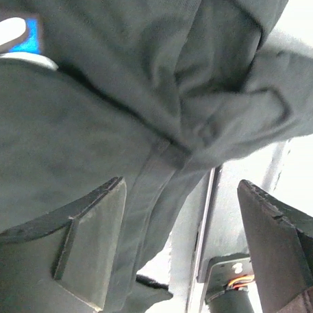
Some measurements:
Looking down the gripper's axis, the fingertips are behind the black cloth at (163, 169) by 5 cm.
